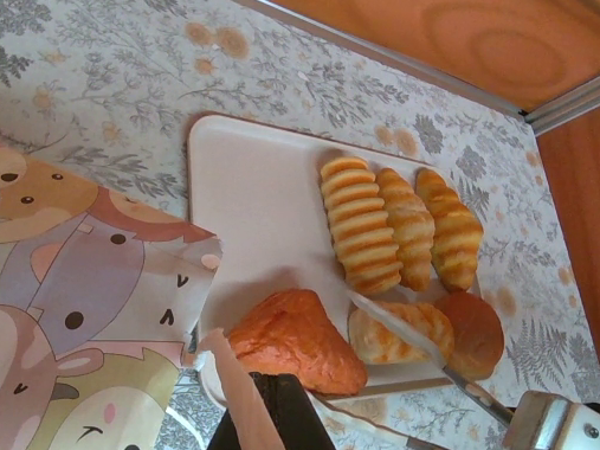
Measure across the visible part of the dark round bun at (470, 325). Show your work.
Physical span ≈ 9.4 cm
Endpoints: (462, 292), (483, 378)
Span in the image = √((483 − 462)² + (378 − 292)²) = 89 px
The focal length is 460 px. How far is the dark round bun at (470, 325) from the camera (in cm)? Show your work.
Distance from the camera = focal length × physical span / span in the image = 460 × 9.4 / 89 = 48.6 cm
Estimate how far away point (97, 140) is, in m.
0.385
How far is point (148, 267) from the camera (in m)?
0.169
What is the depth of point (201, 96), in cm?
45.5
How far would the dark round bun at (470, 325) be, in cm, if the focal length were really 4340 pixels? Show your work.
Distance from the camera = focal length × physical span / span in the image = 4340 × 9.4 / 89 = 458.4 cm
